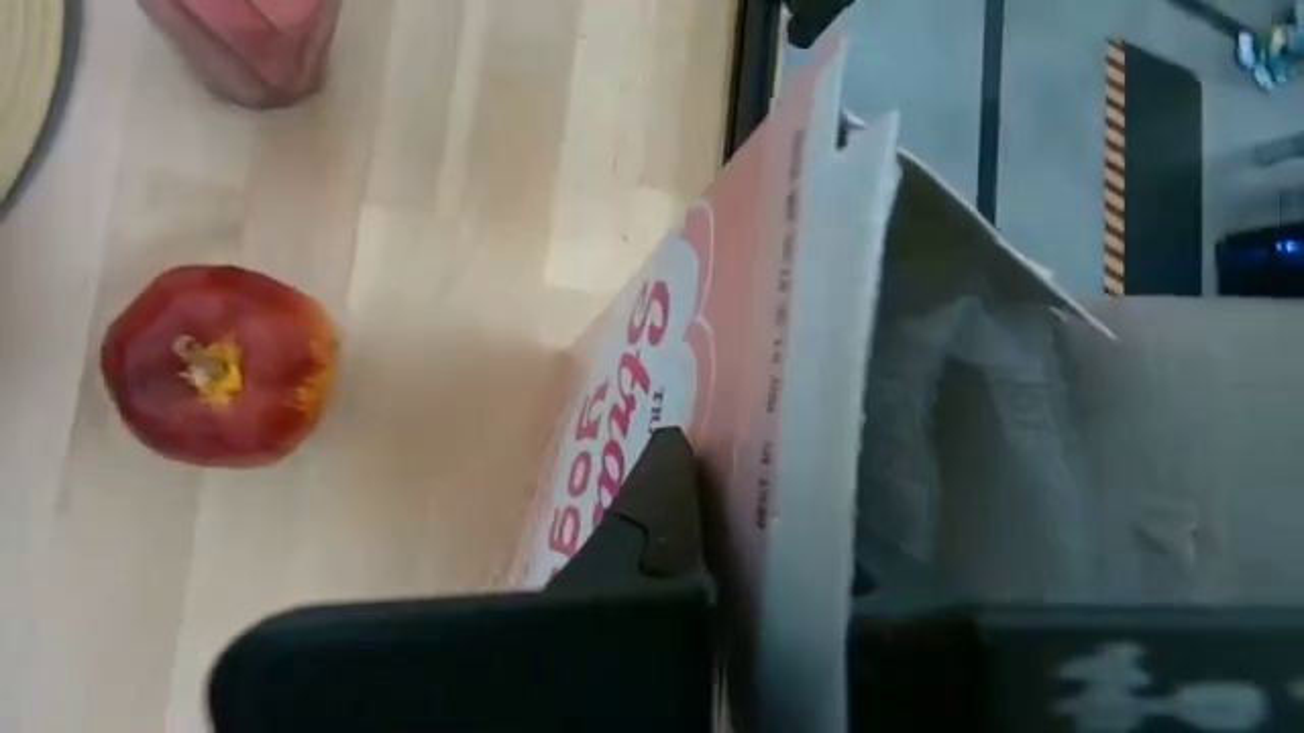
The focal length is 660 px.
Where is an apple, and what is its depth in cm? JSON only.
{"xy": [219, 349], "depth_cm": 22.3}
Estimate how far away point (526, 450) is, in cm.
34.3
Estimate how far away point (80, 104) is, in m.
0.273
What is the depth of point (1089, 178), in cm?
195.6
